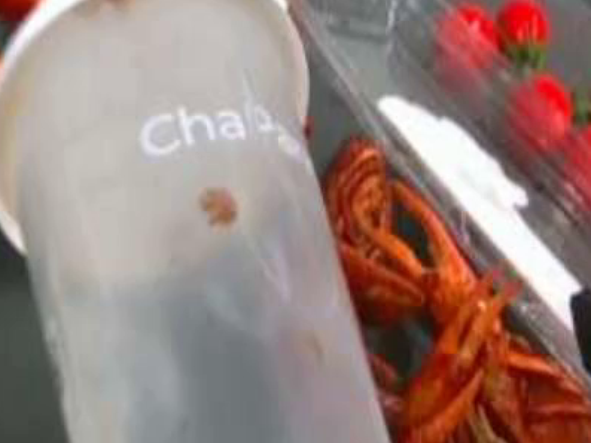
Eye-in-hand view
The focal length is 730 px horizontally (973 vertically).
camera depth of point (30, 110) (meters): 0.16
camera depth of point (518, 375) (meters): 0.21
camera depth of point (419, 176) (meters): 0.24
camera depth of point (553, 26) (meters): 0.40
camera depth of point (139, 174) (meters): 0.14
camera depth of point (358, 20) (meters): 0.31
